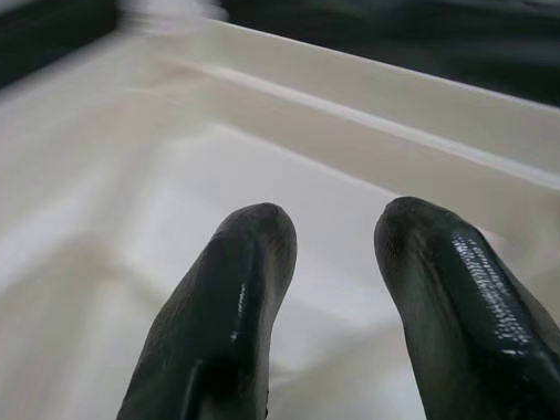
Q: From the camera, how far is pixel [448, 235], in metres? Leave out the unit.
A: 0.072
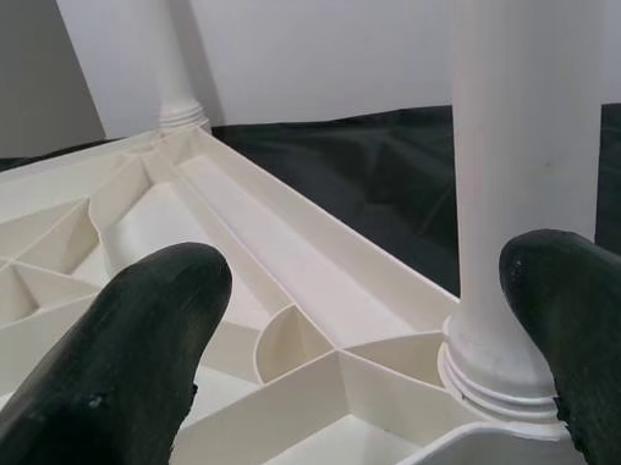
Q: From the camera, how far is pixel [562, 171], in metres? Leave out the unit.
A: 0.114
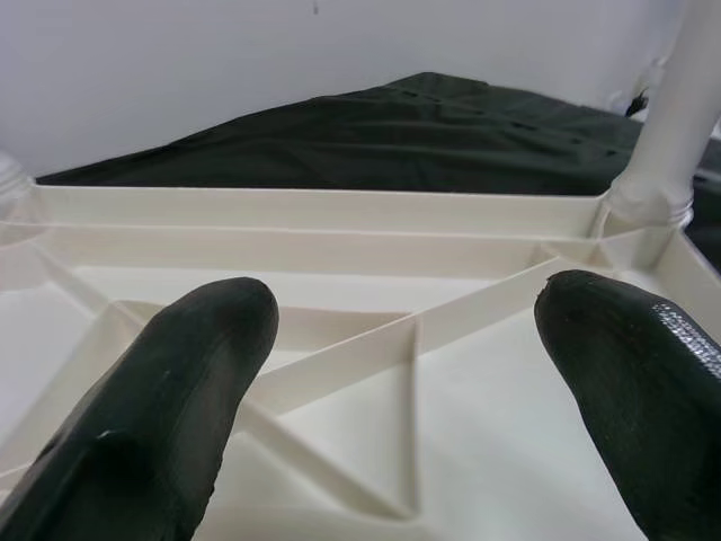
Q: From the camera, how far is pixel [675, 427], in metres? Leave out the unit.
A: 0.061
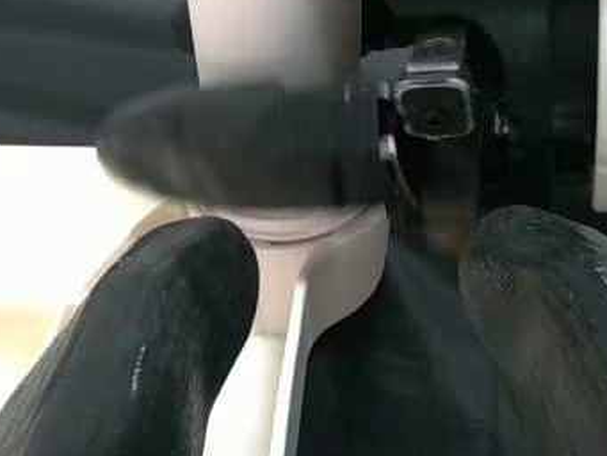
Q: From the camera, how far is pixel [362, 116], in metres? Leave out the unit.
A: 0.125
